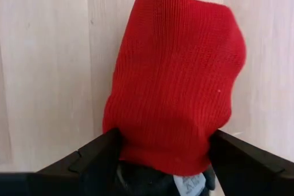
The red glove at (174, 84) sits 38 mm from the gripper's fingertips.
